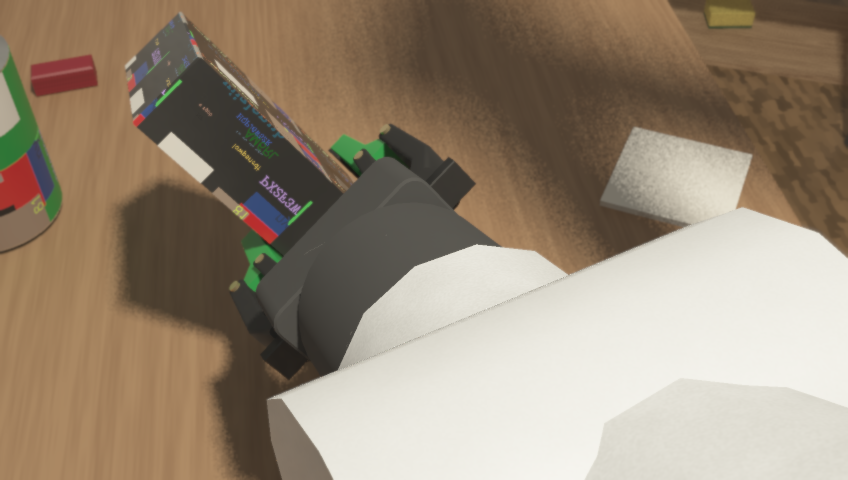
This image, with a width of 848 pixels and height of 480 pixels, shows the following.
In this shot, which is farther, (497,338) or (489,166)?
(489,166)

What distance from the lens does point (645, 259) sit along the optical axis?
222mm

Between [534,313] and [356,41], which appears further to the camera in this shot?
[356,41]

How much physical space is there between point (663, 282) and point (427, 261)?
3.43 inches

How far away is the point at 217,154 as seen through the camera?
0.400 metres

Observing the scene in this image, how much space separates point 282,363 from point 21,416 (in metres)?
0.196

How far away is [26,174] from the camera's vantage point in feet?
1.818

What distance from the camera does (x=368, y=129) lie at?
645 mm

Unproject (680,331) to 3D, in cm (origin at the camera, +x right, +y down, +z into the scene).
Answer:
(5.0, 1.8, 19.7)

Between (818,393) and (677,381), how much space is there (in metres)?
0.027

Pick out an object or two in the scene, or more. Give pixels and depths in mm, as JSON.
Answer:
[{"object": "block", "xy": [63, 75], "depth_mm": 672}]

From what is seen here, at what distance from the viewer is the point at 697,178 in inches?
23.57

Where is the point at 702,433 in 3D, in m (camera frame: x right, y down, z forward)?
(0.046, 0.032, 0.169)

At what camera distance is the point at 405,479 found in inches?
6.91

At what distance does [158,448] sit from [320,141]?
0.766ft

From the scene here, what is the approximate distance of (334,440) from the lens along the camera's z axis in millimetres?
182

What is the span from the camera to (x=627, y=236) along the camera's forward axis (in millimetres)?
571

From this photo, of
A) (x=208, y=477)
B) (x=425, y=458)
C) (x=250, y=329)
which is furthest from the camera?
(x=208, y=477)
